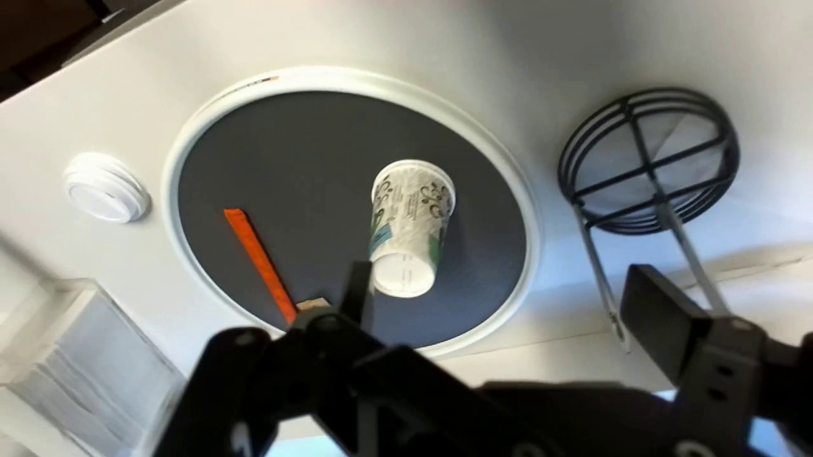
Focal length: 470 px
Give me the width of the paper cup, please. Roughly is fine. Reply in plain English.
From the image, the width of the paper cup is estimated at 7 centimetres.
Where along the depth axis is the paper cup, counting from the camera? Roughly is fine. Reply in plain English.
The distance between the lens and the paper cup is 46 centimetres.
